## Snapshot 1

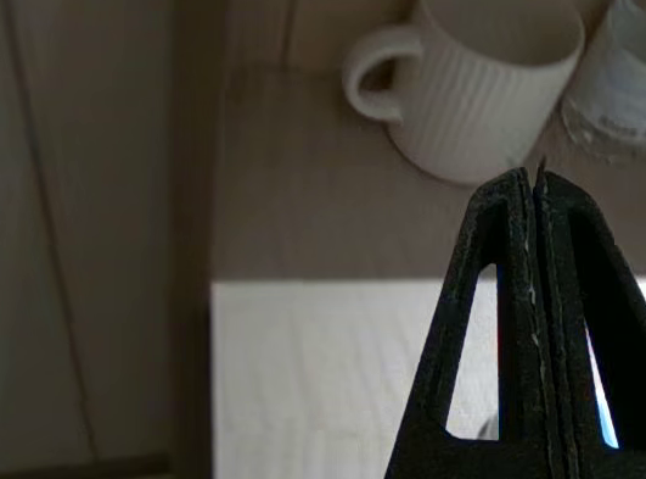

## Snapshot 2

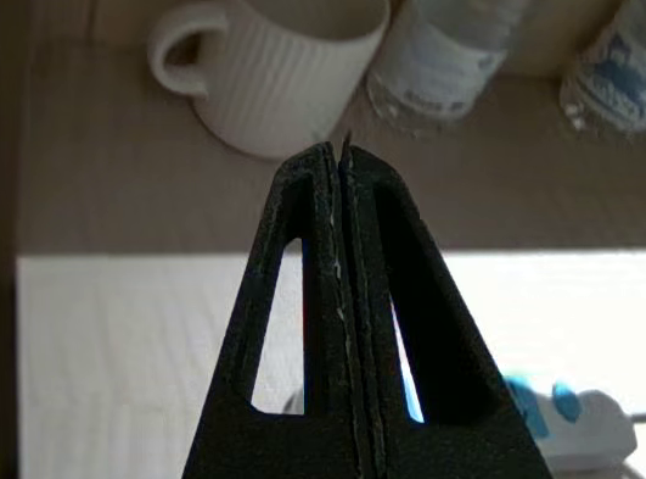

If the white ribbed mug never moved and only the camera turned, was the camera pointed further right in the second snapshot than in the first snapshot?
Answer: Yes.
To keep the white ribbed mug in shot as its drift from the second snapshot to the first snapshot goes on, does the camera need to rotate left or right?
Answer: Right.
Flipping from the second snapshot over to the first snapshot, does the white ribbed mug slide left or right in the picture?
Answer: Right.
